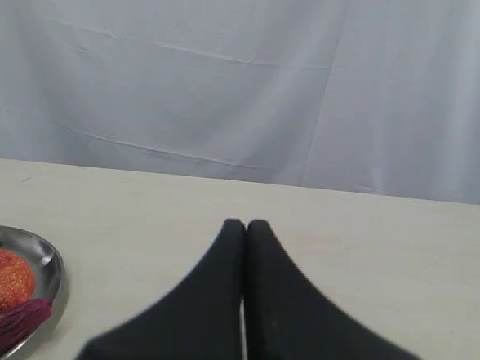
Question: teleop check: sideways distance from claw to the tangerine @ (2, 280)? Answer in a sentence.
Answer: I'd say 20.9 cm left.

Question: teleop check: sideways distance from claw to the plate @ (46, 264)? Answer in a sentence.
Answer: I'd say 20.7 cm left.

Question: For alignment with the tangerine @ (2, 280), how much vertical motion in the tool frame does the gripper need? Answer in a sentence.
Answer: That's 16.4 cm down, gripper frame.

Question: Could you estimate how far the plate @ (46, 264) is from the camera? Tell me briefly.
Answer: Roughly 44.3 cm from the viewpoint.

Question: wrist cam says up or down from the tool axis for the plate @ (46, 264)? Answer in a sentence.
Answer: Move the hand down.

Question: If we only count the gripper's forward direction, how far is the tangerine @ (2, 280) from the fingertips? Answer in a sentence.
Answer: That'd be 20.0 cm.

